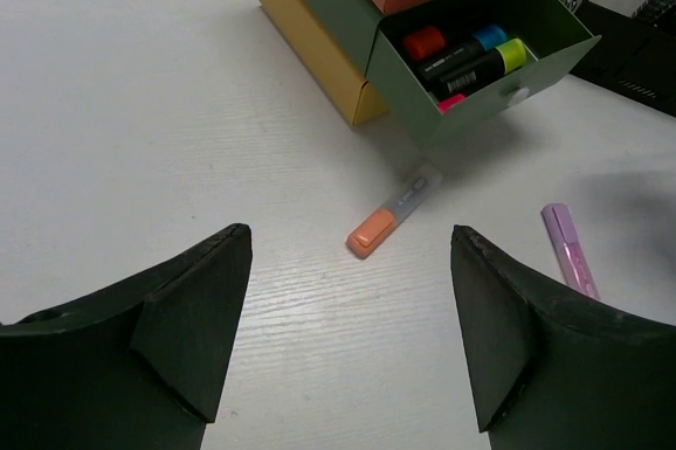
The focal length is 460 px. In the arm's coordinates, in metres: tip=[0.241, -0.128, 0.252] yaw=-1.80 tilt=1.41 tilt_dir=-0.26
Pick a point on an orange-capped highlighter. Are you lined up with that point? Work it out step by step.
Orange-capped highlighter: pixel (388, 216)
Where the gripper would land if lowered straight down: (295, 359)
Gap right in the image ≈ 0.072 m
Gap up in the image ≈ 0.123 m
Image right, in the arm's axes = (cos(yaw), sin(yaw)) = (cos(-1.80), sin(-1.80)) = (-0.227, -0.974)
Image up, in the arm's axes = (-sin(yaw), cos(yaw)) = (0.974, -0.227)
Move = gap right · image right + gap up · image up = 0.072 · (-0.227, -0.974) + 0.123 · (0.974, -0.227) = (0.103, -0.098) m
Target = tip + move = (0.241, -0.128) + (0.103, -0.098) = (0.344, -0.226) m
Distance to move = √(0.103² + (-0.098)²) = 0.142 m
Lined up (within 0.02 m)? 0.142 ≥ 0.02, so no
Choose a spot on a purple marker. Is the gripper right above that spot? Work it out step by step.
Purple marker: pixel (557, 219)
Where the gripper would land if lowered straight down: (295, 359)
Gap right in the image ≈ 0.241 m
Gap up in the image ≈ 0.135 m
Image right, in the arm's axes = (cos(yaw), sin(yaw)) = (cos(-1.80), sin(-1.80)) = (-0.227, -0.974)
Image up, in the arm's axes = (-sin(yaw), cos(yaw)) = (0.974, -0.227)
Move = gap right · image right + gap up · image up = 0.241 · (-0.227, -0.974) + 0.135 · (0.974, -0.227) = (0.077, -0.265) m
Target = tip + move = (0.241, -0.128) + (0.077, -0.265) = (0.318, -0.393) m
Distance to move = √(0.077² + (-0.265)²) = 0.276 m
Lined up (within 0.02 m)? 0.276 ≥ 0.02, so no
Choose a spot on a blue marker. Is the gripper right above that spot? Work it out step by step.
Blue marker: pixel (487, 37)
Where the gripper would land if lowered straight down: (295, 359)
Gap right in the image ≈ 0.148 m
Gap up in the image ≈ 0.276 m
Image right, in the arm's axes = (cos(yaw), sin(yaw)) = (cos(-1.80), sin(-1.80)) = (-0.227, -0.974)
Image up, in the arm's axes = (-sin(yaw), cos(yaw)) = (0.974, -0.227)
Move = gap right · image right + gap up · image up = 0.148 · (-0.227, -0.974) + 0.276 · (0.974, -0.227) = (0.235, -0.207) m
Target = tip + move = (0.241, -0.128) + (0.235, -0.207) = (0.476, -0.335) m
Distance to move = √(0.235² + (-0.207)²) = 0.313 m
Lined up (within 0.02 m)? 0.313 ≥ 0.02, so no
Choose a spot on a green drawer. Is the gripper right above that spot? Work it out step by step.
Green drawer: pixel (523, 6)
Where the gripper would land if lowered straight down: (295, 359)
Gap right in the image ≈ 0.184 m
Gap up in the image ≈ 0.312 m
Image right, in the arm's axes = (cos(yaw), sin(yaw)) = (cos(-1.80), sin(-1.80)) = (-0.227, -0.974)
Image up, in the arm's axes = (-sin(yaw), cos(yaw)) = (0.974, -0.227)
Move = gap right · image right + gap up · image up = 0.184 · (-0.227, -0.974) + 0.312 · (0.974, -0.227) = (0.262, -0.250) m
Target = tip + move = (0.241, -0.128) + (0.262, -0.250) = (0.503, -0.378) m
Distance to move = √(0.262² + (-0.250)²) = 0.362 m
Lined up (within 0.02 m)? 0.362 ≥ 0.02, so no
